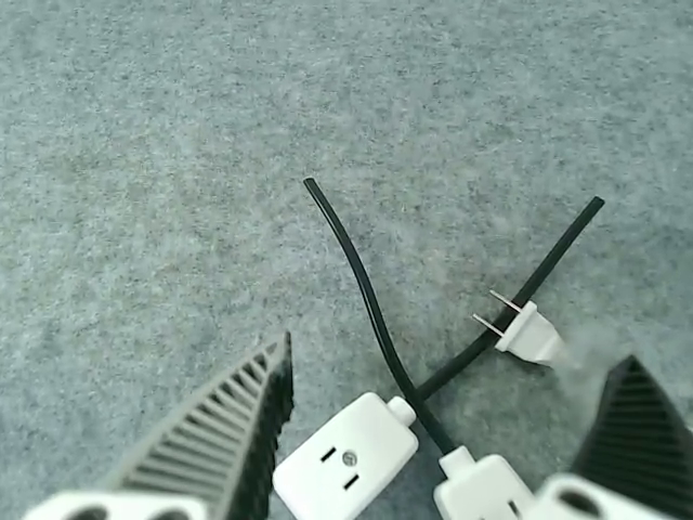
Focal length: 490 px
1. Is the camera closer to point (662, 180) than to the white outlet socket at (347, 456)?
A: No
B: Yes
A
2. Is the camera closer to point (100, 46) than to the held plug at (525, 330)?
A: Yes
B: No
B
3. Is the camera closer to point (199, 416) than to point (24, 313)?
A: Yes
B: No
A
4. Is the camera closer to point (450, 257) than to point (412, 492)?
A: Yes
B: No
B
